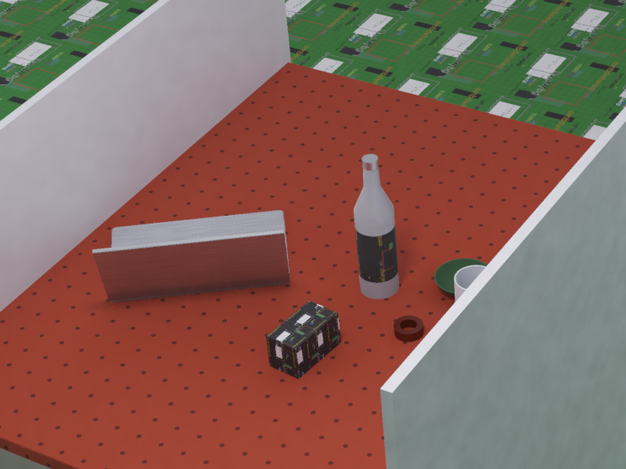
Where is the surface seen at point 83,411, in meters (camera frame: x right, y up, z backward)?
(-0.418, -0.323, -3.394)

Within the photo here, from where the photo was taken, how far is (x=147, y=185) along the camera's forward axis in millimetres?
3976

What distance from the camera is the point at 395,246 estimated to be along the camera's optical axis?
3.551 m

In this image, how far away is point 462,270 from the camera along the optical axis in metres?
3.479

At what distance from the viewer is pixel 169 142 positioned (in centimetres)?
401.1

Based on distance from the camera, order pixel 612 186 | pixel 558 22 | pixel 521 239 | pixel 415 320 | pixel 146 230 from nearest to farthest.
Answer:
pixel 521 239 < pixel 612 186 < pixel 415 320 < pixel 146 230 < pixel 558 22

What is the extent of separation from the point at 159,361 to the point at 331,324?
1.093 feet

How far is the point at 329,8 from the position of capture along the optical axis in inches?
239.90

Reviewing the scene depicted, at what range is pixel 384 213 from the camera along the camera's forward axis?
11.435 feet

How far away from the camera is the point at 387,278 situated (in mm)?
3567

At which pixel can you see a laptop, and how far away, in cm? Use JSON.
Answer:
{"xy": [195, 256], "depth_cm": 350.4}

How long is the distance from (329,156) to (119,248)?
0.711m

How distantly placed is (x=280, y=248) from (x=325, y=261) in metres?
0.215

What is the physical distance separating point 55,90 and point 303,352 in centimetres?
72.8

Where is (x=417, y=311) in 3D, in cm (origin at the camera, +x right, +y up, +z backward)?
(19.9, -14.7, -355.1)

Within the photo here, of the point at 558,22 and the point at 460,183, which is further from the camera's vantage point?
the point at 558,22

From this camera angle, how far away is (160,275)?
3564 millimetres

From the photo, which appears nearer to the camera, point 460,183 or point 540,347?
point 540,347
